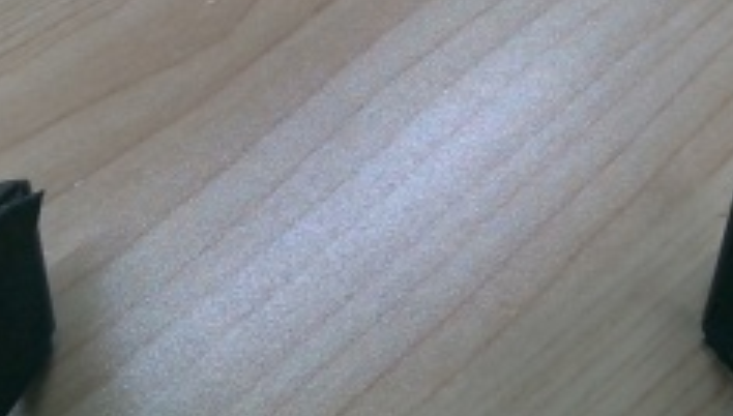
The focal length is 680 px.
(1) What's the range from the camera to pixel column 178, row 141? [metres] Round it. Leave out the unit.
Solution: 0.11
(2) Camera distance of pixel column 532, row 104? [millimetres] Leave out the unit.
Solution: 113
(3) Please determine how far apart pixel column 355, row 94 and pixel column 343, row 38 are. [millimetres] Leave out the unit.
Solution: 11
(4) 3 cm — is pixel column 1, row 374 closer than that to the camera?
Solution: no
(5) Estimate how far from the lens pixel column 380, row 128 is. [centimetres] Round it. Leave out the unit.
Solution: 11
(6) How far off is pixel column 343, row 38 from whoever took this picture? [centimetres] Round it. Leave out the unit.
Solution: 12
